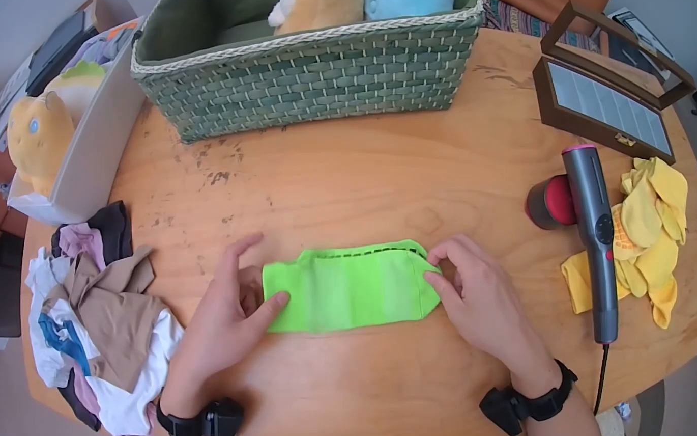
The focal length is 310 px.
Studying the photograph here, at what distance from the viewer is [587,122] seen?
35.9 centimetres

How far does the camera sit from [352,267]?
1.119 feet

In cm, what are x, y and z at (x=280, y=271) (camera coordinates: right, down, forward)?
(-7.1, 5.5, 31.6)

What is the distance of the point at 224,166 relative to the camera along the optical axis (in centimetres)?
40.5

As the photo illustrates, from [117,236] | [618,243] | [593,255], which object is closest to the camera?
[593,255]

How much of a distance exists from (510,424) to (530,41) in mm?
649

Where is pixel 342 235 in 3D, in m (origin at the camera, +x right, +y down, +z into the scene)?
(-0.007, 0.021, 0.365)

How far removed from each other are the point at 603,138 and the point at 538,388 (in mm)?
393

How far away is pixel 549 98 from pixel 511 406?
42.4 centimetres

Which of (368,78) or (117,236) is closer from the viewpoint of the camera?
(368,78)

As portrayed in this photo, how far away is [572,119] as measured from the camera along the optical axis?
1.194ft

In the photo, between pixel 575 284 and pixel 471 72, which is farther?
pixel 471 72

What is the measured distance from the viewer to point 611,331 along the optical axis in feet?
0.83

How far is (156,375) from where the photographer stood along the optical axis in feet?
1.02

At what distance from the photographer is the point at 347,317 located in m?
0.32

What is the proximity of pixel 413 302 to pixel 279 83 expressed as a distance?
0.942 feet

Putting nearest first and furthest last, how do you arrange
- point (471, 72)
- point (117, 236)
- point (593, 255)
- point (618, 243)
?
point (593, 255) < point (618, 243) < point (117, 236) < point (471, 72)

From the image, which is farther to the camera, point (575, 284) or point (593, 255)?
point (575, 284)

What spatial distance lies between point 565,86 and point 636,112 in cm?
18.4

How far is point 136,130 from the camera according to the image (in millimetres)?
449

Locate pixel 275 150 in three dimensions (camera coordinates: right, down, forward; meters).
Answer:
(-0.099, -0.091, 0.406)

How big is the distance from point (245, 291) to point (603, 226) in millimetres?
412

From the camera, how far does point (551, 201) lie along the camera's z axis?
312mm
